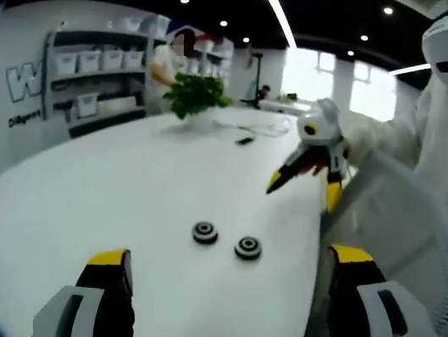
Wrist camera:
Please work out how wide the small metal wheel @ (203, 232) is. (Unit: centimeters) Number only.
4.1

What's the distance to the small metal wheel @ (203, 232) from the camera position? (Unit: centimeters) Number only.
27.9

Work out how far the plant @ (192, 94) is from the camera's viewpoint. (Unit: centimeters) Number only.
80.5

Please compute the straight-line distance between the small metal wheel @ (203, 232) and the plant @ (192, 94). (Unit: centimeters) Number only.
70.6

